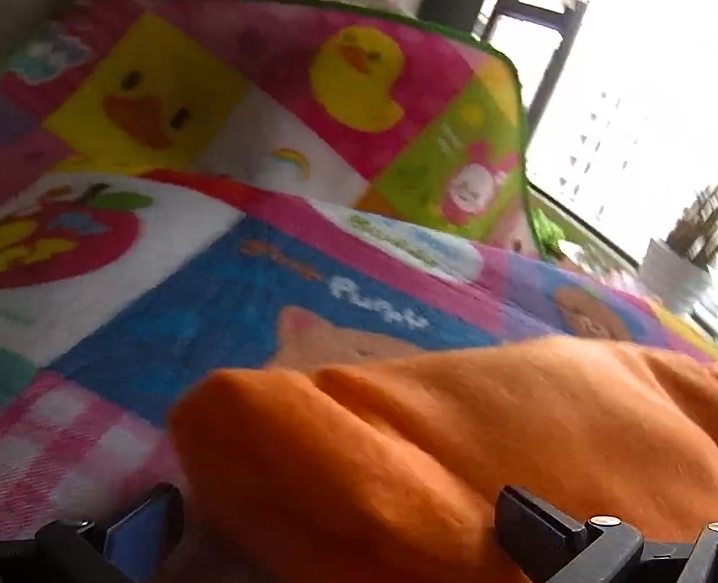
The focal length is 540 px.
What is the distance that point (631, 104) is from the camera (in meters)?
2.346

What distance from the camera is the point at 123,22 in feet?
1.867

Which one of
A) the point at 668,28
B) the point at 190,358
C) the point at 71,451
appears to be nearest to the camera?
the point at 71,451

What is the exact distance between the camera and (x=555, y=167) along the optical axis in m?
2.774

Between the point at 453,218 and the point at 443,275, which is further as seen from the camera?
the point at 453,218

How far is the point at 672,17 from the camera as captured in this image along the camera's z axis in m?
2.061

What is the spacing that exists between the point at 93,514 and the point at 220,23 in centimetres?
58.8

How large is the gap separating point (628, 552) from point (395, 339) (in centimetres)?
22.4

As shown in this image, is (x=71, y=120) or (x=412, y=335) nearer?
(x=412, y=335)

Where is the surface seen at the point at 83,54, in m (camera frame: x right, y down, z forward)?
(-0.336, -0.309, 0.568)

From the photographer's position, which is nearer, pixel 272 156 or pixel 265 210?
pixel 265 210

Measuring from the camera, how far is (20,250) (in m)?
0.260

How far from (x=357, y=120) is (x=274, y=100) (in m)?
0.097

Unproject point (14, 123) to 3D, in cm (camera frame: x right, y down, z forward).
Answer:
(-40.9, -21.8, 53.5)

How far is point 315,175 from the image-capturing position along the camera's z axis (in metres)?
0.614

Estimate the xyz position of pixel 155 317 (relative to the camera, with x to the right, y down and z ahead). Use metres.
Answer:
(-0.093, 0.011, 0.237)

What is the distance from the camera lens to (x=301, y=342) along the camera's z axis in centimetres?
26.8

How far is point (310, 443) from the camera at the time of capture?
0.129 meters

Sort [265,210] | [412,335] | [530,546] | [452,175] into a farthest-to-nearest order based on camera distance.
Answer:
[452,175], [265,210], [412,335], [530,546]

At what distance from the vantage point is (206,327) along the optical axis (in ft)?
0.806

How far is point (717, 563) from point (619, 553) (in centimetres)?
2.1

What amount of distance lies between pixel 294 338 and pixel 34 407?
0.435ft

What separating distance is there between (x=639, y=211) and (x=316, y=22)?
2.268 meters
